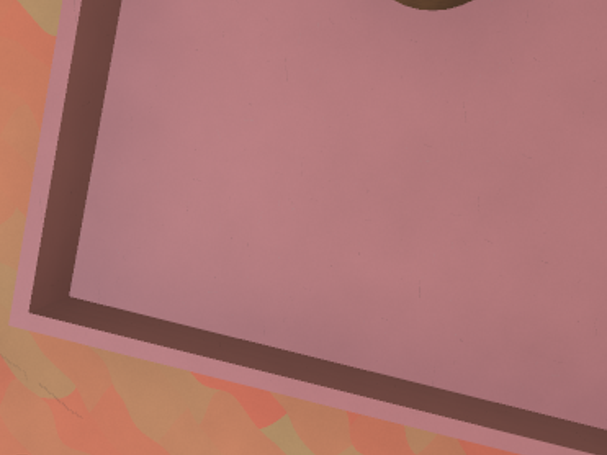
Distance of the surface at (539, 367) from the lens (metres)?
Somewhere near 0.239 m.

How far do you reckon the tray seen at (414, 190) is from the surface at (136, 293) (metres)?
I get 0.109 m.

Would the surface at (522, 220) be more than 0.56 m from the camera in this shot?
No.

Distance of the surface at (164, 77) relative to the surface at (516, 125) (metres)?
My estimate is 0.125 m.

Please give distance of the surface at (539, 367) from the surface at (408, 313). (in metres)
Close to 0.051 m.

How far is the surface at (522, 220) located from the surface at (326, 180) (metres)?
The distance is about 0.071 m.

